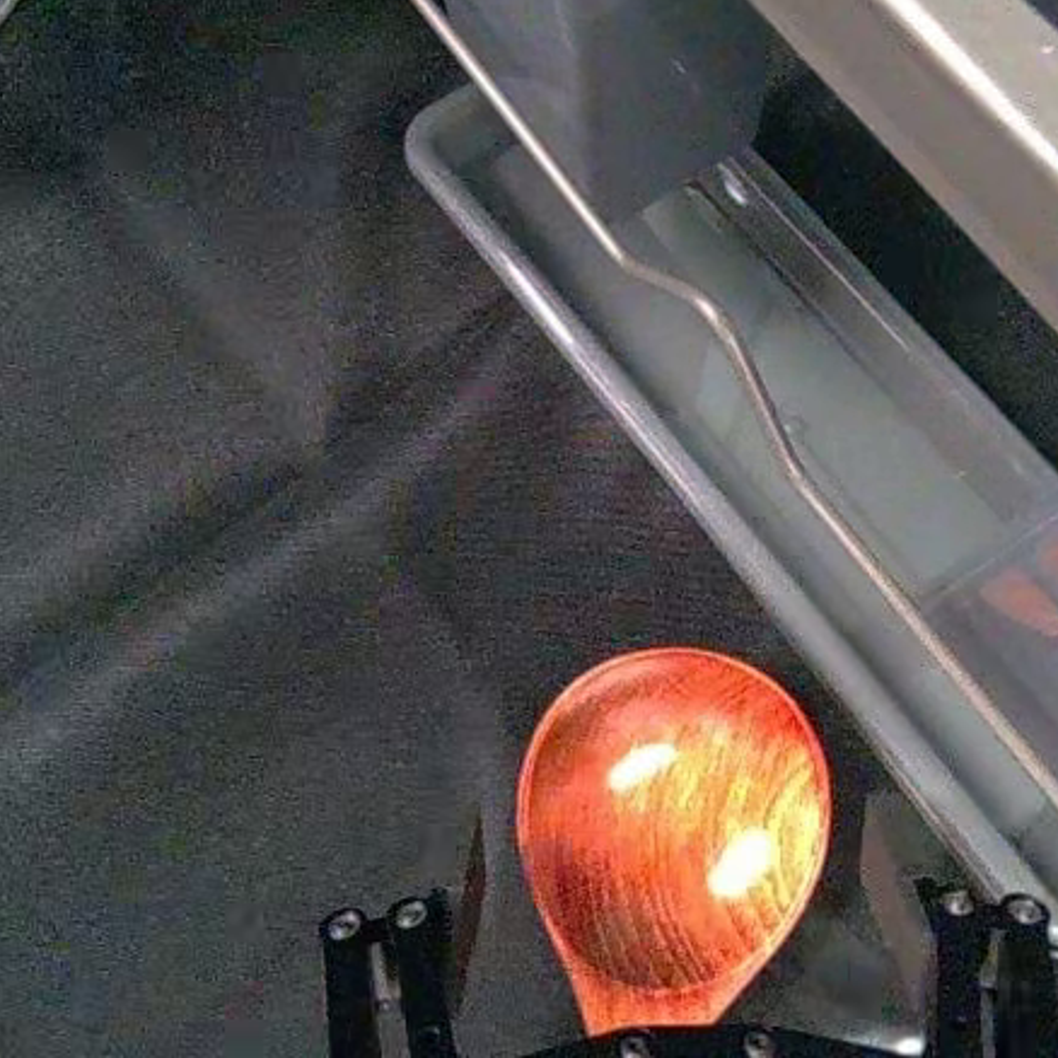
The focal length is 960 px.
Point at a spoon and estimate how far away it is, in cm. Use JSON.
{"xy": [672, 827], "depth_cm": 18.8}
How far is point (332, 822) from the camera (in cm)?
20.4
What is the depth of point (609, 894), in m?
0.186
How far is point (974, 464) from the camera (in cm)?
22.3
